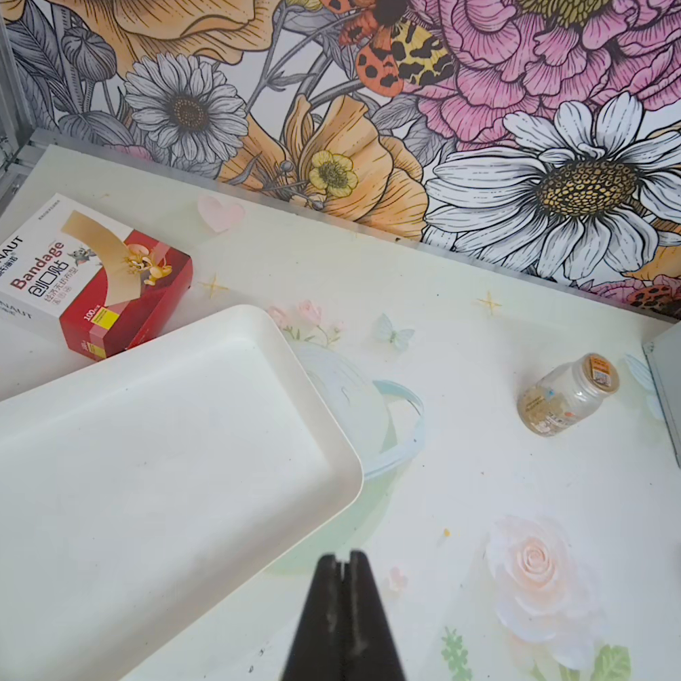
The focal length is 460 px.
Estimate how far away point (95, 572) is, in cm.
31.2
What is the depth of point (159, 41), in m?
0.445
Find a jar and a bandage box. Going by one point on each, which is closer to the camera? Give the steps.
Jar: pixel (571, 391), depth ≈ 43.4 cm
Bandage box: pixel (87, 281), depth ≈ 37.5 cm
Comparison: 37.5 < 43.4
Closer: bandage box
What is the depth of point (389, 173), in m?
0.537
